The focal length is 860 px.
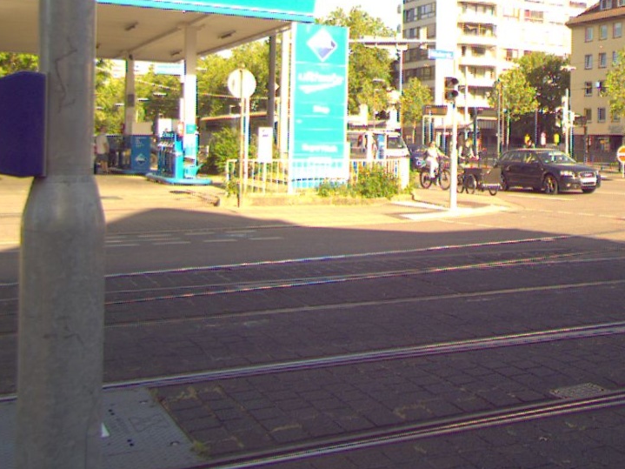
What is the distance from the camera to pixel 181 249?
1082 cm

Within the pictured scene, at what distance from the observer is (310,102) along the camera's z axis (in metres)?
19.8

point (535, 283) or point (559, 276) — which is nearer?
point (535, 283)

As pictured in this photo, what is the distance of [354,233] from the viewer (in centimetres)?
1241

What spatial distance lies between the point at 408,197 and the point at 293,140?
9.72 feet

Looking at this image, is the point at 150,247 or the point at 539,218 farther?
the point at 539,218

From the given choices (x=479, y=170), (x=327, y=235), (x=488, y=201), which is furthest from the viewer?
(x=479, y=170)

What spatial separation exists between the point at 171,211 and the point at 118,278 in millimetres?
7984

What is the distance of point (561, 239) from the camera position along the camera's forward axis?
36.9 ft

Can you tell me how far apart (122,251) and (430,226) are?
5.01 meters

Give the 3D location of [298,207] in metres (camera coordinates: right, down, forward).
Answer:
(-0.24, -0.53, 17.24)

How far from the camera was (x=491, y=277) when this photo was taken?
27.3 feet

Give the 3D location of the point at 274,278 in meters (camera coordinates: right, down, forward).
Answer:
(-0.35, 0.40, 8.50)

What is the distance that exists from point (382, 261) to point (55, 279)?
3329 mm

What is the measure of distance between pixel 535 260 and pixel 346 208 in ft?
26.6

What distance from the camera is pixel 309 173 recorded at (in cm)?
1991

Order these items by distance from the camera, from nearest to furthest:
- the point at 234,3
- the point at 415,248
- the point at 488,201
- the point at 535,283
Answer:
1. the point at 535,283
2. the point at 415,248
3. the point at 488,201
4. the point at 234,3

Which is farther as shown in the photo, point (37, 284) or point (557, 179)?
point (557, 179)

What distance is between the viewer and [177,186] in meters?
22.4

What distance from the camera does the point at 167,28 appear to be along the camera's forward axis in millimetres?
28240

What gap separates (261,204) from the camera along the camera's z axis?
1745 centimetres

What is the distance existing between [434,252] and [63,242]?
5.12m

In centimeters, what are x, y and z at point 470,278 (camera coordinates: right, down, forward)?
(154, 41, 824)
